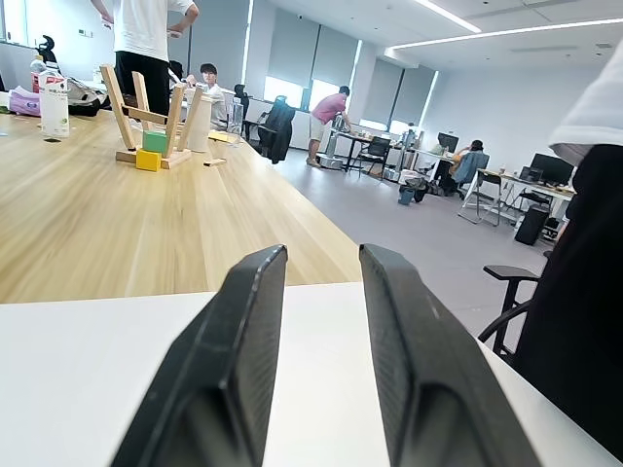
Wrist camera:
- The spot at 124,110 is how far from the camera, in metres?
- About 0.763 metres.
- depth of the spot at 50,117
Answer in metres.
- About 0.803 metres.
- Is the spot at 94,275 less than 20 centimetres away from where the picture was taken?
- Nope.
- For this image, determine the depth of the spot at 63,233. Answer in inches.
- About 15.3 inches.
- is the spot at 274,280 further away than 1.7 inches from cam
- Yep.
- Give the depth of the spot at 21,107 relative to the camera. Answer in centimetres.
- About 94.2 centimetres.
